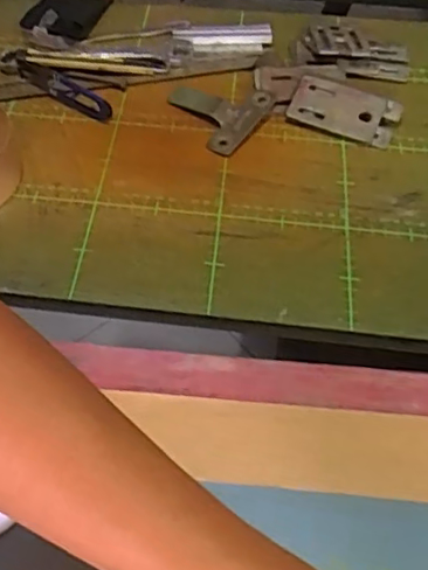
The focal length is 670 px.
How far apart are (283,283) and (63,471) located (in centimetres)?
28.2

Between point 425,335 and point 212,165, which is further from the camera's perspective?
point 212,165

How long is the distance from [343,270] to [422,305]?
6.1cm

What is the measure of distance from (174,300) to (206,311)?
2.4cm

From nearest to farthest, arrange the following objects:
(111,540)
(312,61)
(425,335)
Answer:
(111,540) → (425,335) → (312,61)

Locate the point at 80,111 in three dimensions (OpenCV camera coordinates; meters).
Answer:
(-0.122, -0.159, 0.595)

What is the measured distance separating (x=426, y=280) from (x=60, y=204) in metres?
0.29

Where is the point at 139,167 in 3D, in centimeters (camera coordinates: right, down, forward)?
(-6.4, -10.1, 56.2)

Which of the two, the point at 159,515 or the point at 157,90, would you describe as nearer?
the point at 159,515

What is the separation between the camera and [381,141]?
0.60 m

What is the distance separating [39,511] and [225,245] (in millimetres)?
300

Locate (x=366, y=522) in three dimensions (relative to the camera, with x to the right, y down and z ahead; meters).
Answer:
(0.078, 0.122, 0.353)

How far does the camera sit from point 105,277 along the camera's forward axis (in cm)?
49.6

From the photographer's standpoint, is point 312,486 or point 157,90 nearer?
point 312,486

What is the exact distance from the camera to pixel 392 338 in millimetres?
486

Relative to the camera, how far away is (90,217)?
0.53m

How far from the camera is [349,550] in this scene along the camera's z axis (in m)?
0.35

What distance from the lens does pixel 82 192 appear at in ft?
1.77

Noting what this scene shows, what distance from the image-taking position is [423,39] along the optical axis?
68.4 cm

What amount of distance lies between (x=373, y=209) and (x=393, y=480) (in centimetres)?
25.0

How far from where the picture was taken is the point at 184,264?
0.51 metres

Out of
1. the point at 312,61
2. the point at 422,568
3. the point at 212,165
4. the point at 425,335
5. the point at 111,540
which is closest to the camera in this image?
the point at 111,540

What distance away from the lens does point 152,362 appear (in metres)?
0.41
